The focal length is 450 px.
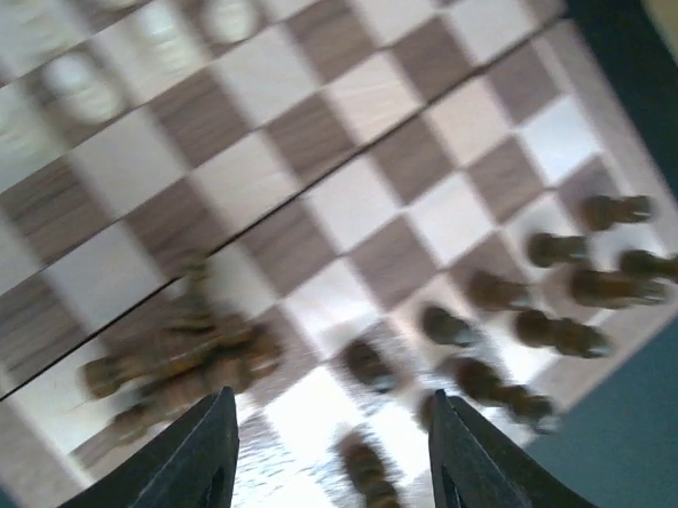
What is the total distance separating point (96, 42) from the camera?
161mm

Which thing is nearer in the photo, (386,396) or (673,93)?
(386,396)

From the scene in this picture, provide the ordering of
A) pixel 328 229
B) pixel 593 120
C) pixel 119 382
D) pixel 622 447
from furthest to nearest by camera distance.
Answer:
1. pixel 622 447
2. pixel 593 120
3. pixel 328 229
4. pixel 119 382

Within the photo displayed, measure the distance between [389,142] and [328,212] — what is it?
3.8 cm

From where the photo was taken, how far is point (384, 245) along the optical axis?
18.0 cm

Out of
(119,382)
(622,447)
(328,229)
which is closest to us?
(119,382)

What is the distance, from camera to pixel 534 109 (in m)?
0.195

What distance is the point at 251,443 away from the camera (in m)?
0.169

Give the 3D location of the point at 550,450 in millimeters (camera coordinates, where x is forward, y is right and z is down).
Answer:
(223, 106, 98)

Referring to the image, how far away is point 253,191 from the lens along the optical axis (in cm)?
17.0

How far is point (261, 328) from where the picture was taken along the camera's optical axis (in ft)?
0.557

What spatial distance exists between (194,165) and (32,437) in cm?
11.2

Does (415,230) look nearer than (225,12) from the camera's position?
No

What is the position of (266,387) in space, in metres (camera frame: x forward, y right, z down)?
(0.170, -0.028, 0.051)

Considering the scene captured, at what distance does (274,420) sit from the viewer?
17.1 centimetres

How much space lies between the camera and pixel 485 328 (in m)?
0.189

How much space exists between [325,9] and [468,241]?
0.109 metres

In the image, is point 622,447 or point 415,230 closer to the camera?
point 415,230

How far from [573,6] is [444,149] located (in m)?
0.118

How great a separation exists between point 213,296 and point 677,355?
0.793 ft

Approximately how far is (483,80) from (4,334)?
20.7 centimetres

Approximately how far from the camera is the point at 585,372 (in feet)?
0.655

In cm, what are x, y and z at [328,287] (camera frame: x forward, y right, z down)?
(17.6, -0.4, 1.3)
